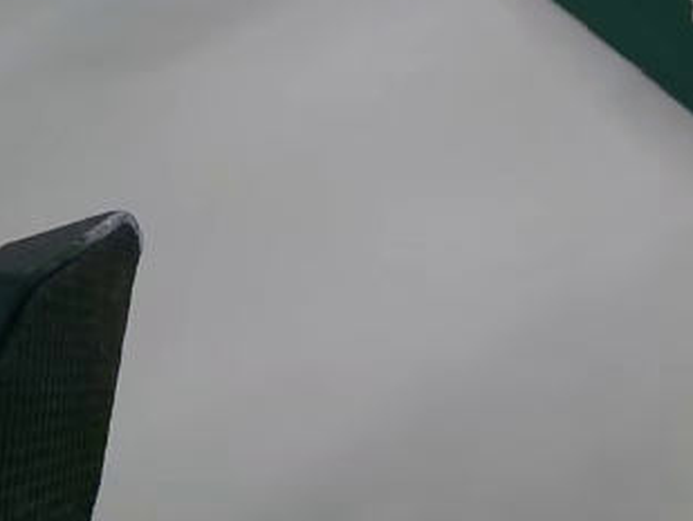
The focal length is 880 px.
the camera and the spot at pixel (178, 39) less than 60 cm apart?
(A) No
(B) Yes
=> B
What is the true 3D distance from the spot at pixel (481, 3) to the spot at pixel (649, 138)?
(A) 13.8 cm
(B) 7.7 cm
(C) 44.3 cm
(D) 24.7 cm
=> B
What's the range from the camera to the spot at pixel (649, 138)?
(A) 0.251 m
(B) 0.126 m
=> A
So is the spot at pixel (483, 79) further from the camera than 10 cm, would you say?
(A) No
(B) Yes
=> B
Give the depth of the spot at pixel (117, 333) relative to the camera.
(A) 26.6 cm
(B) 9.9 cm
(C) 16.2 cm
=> B
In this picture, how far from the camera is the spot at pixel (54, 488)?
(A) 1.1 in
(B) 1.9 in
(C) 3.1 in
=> C
